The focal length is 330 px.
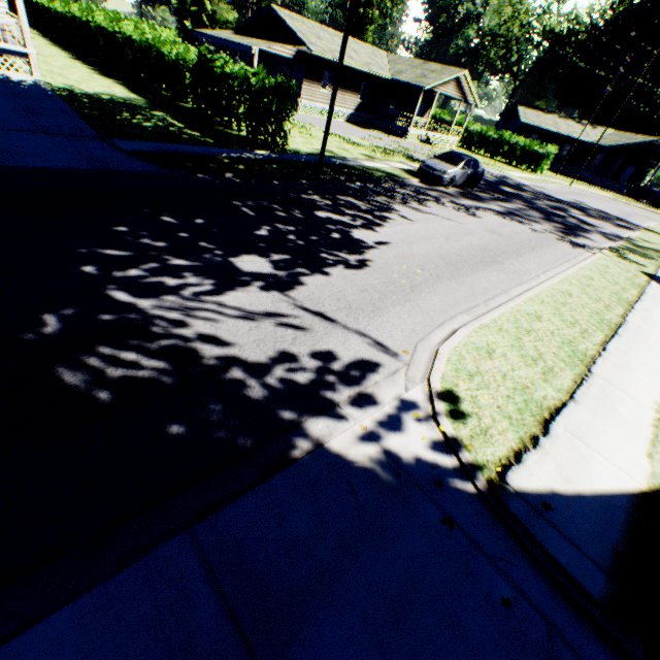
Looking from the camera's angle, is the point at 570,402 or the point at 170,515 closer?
the point at 170,515

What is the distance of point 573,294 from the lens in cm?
953

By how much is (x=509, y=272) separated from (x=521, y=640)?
930 cm

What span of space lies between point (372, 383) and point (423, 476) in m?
1.46

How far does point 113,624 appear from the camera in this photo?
7.60 ft

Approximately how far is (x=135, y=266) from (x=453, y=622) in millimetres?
6402

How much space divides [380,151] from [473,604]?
84.1 ft

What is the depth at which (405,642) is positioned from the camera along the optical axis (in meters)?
2.59

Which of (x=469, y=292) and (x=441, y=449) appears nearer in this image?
(x=441, y=449)

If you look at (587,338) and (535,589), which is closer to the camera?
(535,589)

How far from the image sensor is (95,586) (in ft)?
8.05

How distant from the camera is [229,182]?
1043cm

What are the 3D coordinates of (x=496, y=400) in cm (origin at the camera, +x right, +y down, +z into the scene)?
(256, 108, 507)

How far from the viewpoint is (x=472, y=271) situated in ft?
30.7

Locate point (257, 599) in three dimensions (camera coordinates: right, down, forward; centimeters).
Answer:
(-57, 212, 260)

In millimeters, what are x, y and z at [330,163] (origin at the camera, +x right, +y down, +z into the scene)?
(25, -7957, 15766)

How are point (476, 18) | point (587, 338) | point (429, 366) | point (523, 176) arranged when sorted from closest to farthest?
point (429, 366), point (587, 338), point (523, 176), point (476, 18)

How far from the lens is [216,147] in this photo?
13031 millimetres

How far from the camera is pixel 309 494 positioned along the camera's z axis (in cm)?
335

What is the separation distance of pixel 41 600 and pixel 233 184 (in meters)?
10.4

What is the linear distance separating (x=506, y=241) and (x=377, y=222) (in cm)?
551

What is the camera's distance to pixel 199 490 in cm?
314

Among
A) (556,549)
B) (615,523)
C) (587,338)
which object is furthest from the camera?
(587,338)
